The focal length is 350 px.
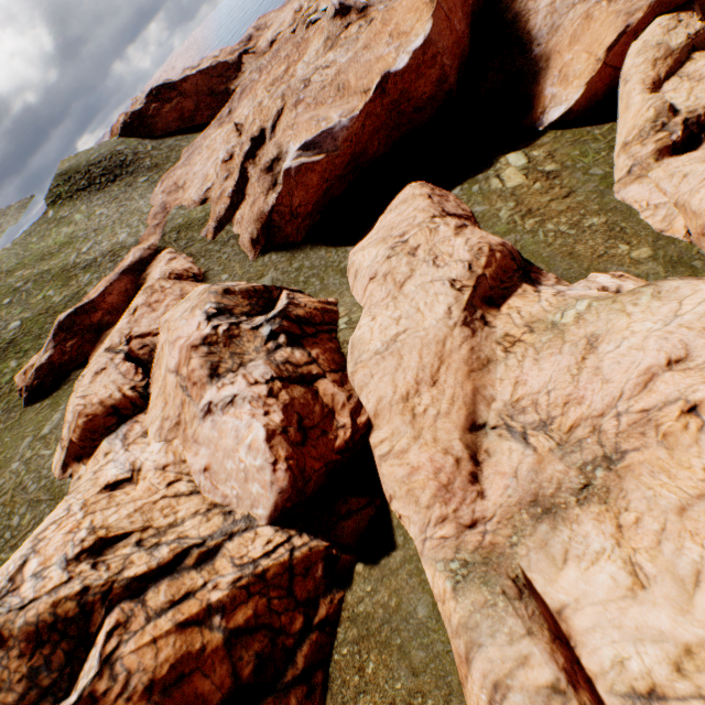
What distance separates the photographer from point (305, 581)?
46.1 ft

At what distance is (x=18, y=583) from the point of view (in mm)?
12859

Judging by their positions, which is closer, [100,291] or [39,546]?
[39,546]

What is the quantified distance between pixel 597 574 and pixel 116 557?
17203mm

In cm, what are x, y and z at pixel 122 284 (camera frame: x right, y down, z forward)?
(-2093, -617, 3212)

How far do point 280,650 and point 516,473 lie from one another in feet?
36.1

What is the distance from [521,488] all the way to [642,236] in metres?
17.1

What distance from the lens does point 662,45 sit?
2303 centimetres

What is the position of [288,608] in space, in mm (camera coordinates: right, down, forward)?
(-2444, 9712, 13367)

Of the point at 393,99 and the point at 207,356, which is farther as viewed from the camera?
the point at 393,99

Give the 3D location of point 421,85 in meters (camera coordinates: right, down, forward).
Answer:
(5.99, -23.24, 30.67)

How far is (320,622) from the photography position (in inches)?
535

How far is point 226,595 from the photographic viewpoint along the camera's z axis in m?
12.9

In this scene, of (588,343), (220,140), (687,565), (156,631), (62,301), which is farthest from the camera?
(220,140)

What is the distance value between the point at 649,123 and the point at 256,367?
91.7 feet

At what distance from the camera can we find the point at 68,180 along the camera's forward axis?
174 feet

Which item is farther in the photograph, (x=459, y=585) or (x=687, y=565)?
(x=459, y=585)

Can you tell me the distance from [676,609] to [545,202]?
76.7ft

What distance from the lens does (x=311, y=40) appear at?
4725 centimetres

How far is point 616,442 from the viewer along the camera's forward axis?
476 inches

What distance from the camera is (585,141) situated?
26828 mm

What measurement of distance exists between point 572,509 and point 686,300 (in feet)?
27.4

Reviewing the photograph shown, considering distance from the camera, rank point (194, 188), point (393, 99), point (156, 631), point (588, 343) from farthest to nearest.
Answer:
point (194, 188) > point (393, 99) > point (588, 343) > point (156, 631)
